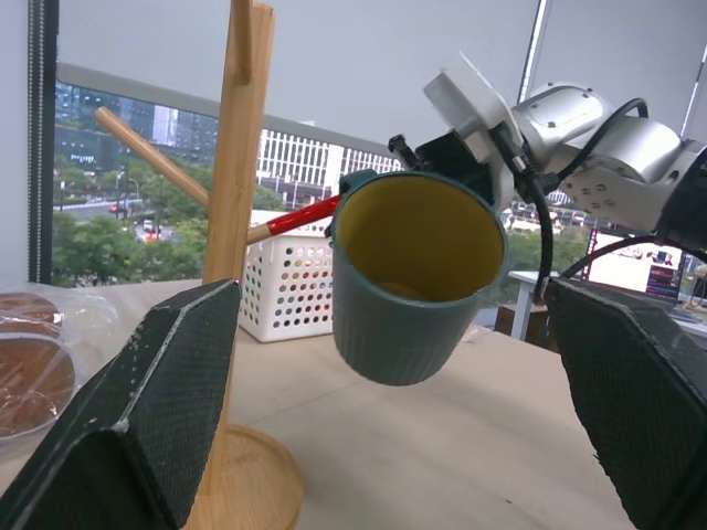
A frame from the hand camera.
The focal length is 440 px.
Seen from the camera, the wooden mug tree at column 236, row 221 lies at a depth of 22.1 centimetres.
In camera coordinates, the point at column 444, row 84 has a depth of 20.9 centimetres.
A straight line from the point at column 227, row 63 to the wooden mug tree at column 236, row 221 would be 7.4 centimetres long.
